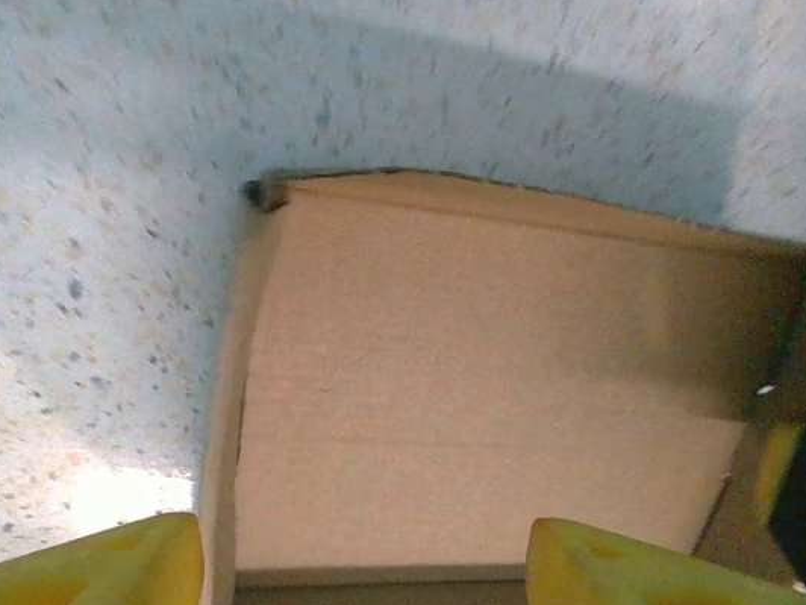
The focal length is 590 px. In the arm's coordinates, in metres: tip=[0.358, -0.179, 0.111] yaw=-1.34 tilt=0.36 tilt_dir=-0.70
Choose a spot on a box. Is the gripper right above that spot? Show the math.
Box: pixel (462, 358)
Where the gripper would land: (275, 365)
Error right in the image ≈ 0.062 m
Error up in the image ≈ -0.003 m
Image right, in the arm's axes = (cos(yaw), sin(yaw)) = (cos(-1.34), sin(-1.34)) = (0.229, -0.973)
Image up, in the arm's axes = (-sin(yaw), cos(yaw)) = (0.973, 0.229)
Move = error right × image right + error up × image up = 0.062 × (0.229, -0.973) + (-0.003) × (0.973, 0.229) = (0.011, -0.061) m
Goal = tip + move = (0.358, -0.179) + (0.011, -0.061) = (0.369, -0.240) m
Distance to move = √(0.011² + (-0.061)²) = 0.062 m
Lined up (within 0.02 m)? 0.062 ≥ 0.02, so no
